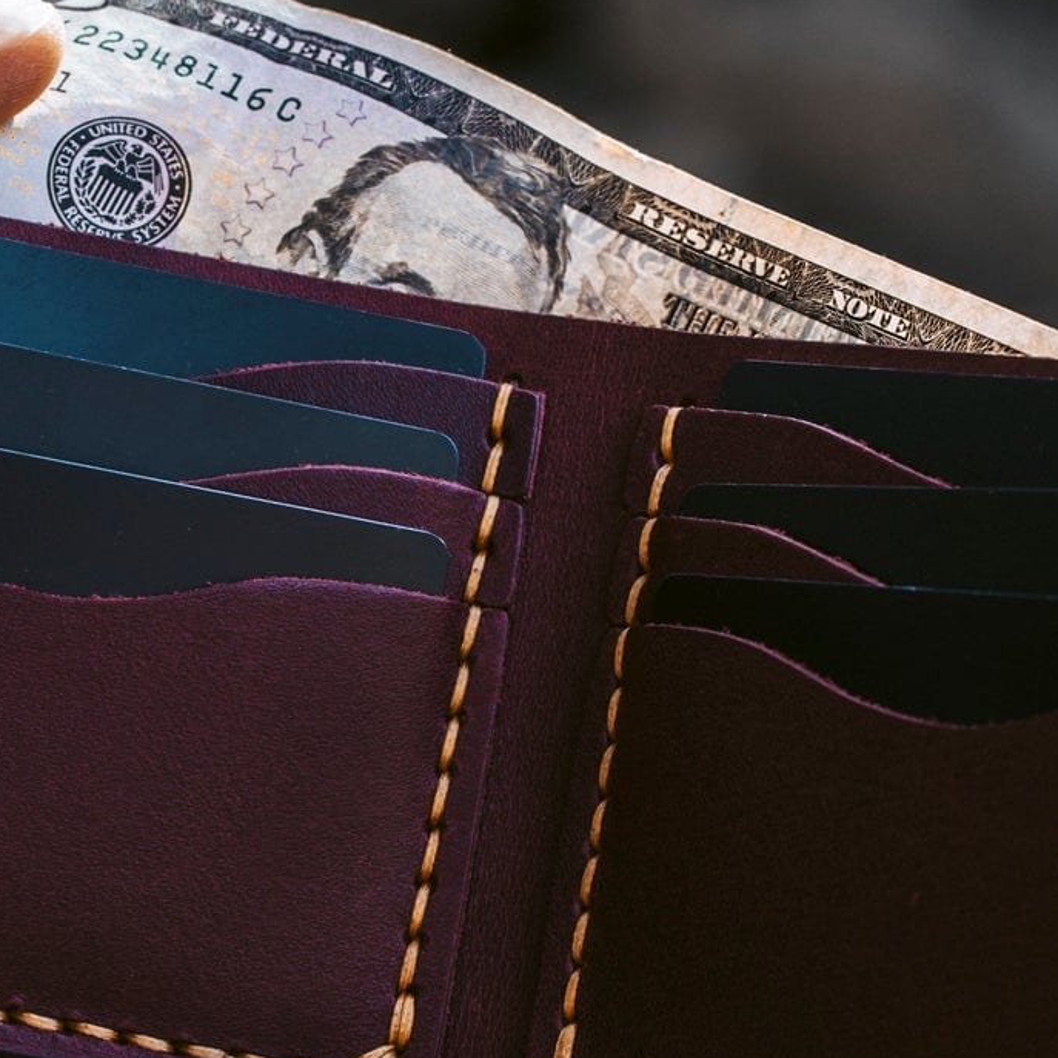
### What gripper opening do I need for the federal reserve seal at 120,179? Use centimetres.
About 1.7cm

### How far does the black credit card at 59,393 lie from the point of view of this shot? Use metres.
About 0.342m

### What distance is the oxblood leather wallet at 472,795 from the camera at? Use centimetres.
About 34.5cm

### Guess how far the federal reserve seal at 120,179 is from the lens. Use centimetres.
About 38.2cm

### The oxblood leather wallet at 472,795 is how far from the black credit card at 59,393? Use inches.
About 2.4in

